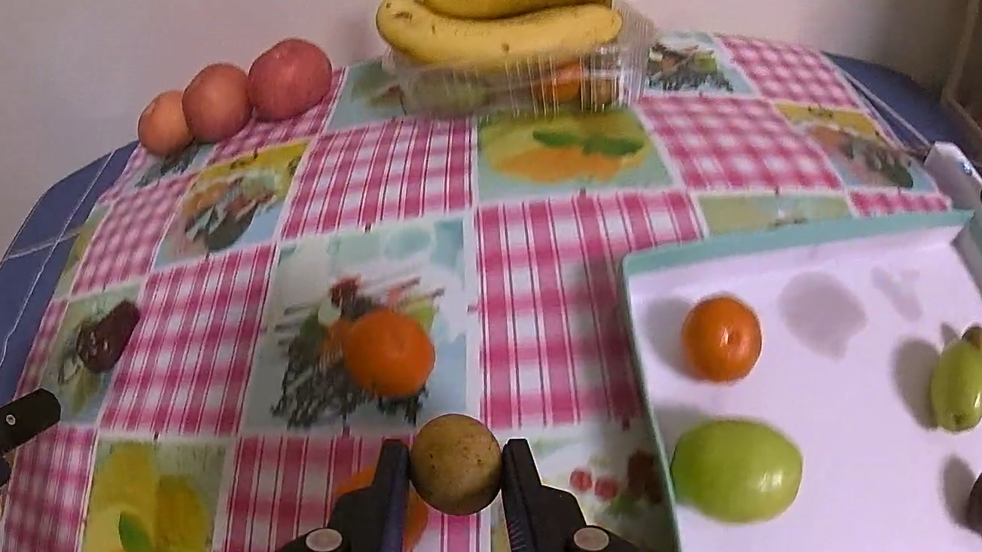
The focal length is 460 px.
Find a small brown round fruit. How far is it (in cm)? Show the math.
Pixel: (453, 450)
Endpoints: (455, 414), (455, 514)
Size in pixels = 514 − 414 = 100 px
True size ≈ 2.6 cm
Distance from the camera = focal length × true size / size in pixels = 460 × 2.6 / 100 = 12.0 cm
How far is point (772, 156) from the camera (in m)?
0.233
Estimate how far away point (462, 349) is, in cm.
21.8
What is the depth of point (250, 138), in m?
0.377
